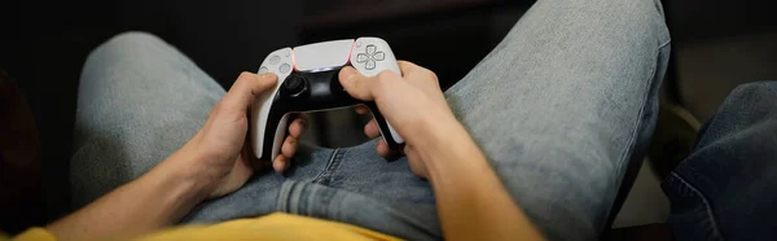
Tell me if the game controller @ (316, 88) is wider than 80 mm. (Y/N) Y
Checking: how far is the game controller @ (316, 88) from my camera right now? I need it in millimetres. 902 mm
